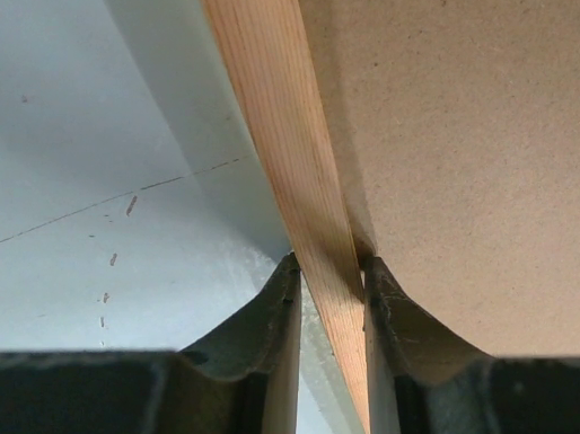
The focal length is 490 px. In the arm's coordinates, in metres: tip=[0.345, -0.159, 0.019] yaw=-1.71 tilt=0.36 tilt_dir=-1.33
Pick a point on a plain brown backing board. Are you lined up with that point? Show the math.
Plain brown backing board: at (569, 77)
Where the gripper would land: (336, 268)
Gap right in the picture ≈ 0.065 m
Gap up in the picture ≈ 0.054 m
Picture right, in the arm's axes = (cos(yaw), sin(yaw)) = (cos(-1.71), sin(-1.71)) = (-0.139, -0.990)
Picture up, in the arm's axes = (-sin(yaw), cos(yaw)) = (0.990, -0.139)
Move = gap right * picture right + gap up * picture up = 0.065 * (-0.139, -0.990) + 0.054 * (0.990, -0.139) = (0.044, -0.072) m
Goal = tip + move = (0.345, -0.159) + (0.044, -0.072) = (0.389, -0.231) m
Length of the move = sqrt(0.044^2 + (-0.072)^2) = 0.084 m
Lined up (within 0.02 m)? 0.084 >= 0.02, so no
